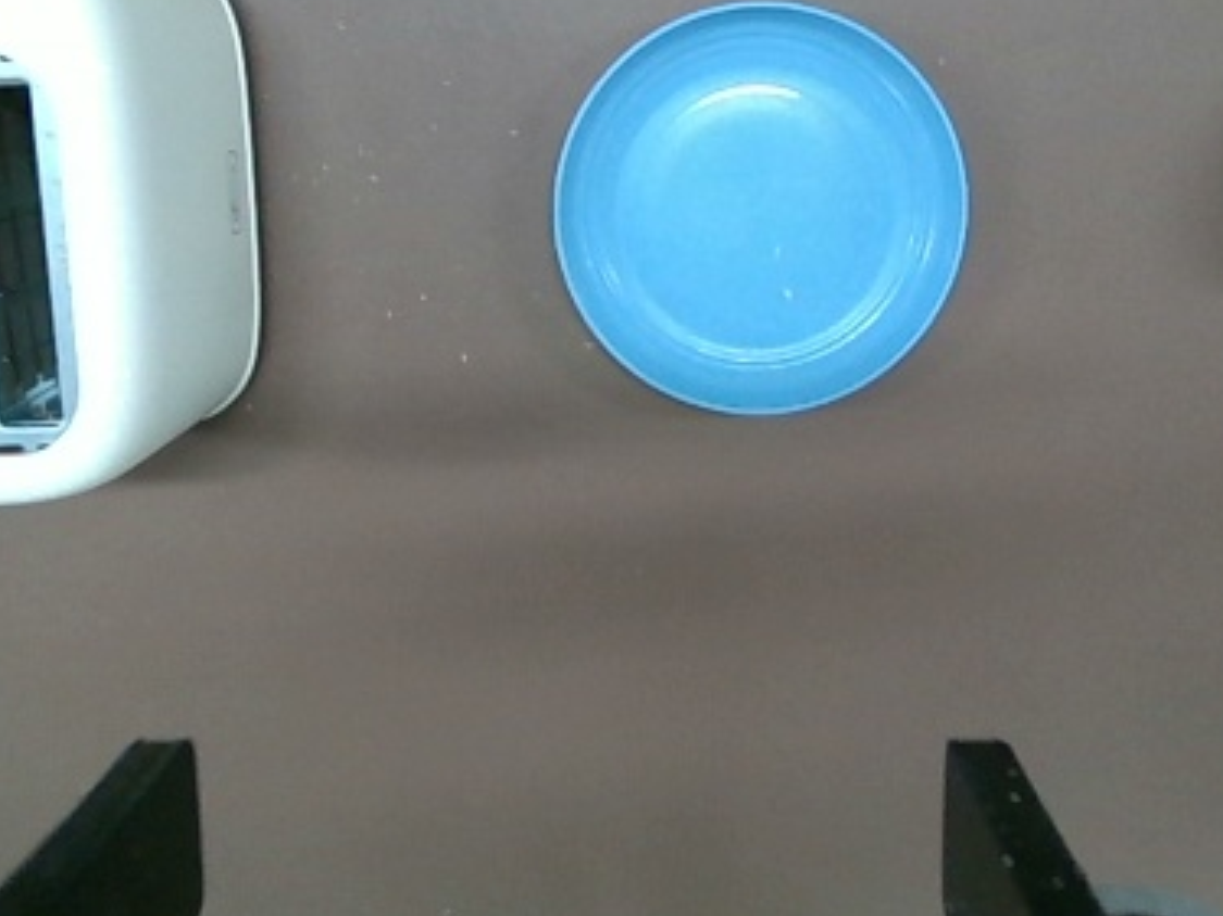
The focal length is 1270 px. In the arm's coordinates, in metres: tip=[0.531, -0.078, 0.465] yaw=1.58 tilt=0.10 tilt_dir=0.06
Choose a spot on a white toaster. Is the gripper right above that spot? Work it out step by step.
White toaster: pixel (17, 259)
Where the gripper would land: (631, 241)
Error right in the image: about -0.238 m
Error up in the image: about 0.017 m
Image right, in the arm's axes = (cos(yaw), sin(yaw)) = (cos(1.58), sin(1.58)) = (-0.009, 1.000)
Image up, in the arm's axes = (-sin(yaw), cos(yaw)) = (-1.000, -0.009)
Move = error right * image right + error up * image up = -0.238 * (-0.009, 1.000) + 0.017 * (-1.000, -0.009) = (-0.015, -0.238) m
New position = tip + move = (0.531, -0.078) + (-0.015, -0.238) = (0.516, -0.316) m
Length of the move = sqrt((-0.015)^2 + (-0.238)^2) = 0.238 m
Lined up (within 0.02 m)? 0.238 >= 0.02, so no
